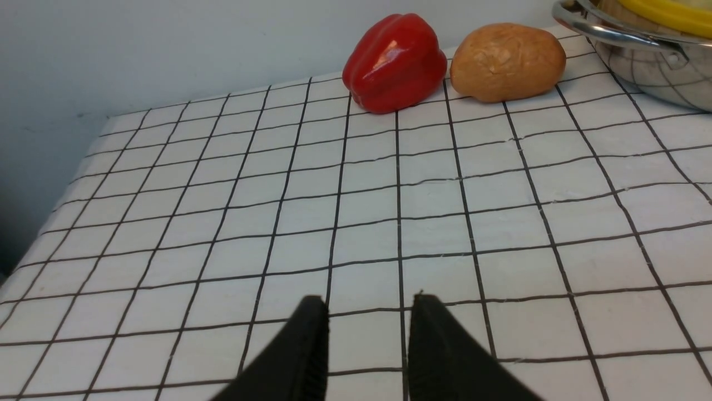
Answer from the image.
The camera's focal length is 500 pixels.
1. Depth of the handle from the viewer? Tell me briefly.
Maybe 0.359 metres.
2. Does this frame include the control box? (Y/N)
N
3. Quick one: depth of the spot at (621, 114)? Answer in a sentence.
It's about 0.418 metres away.
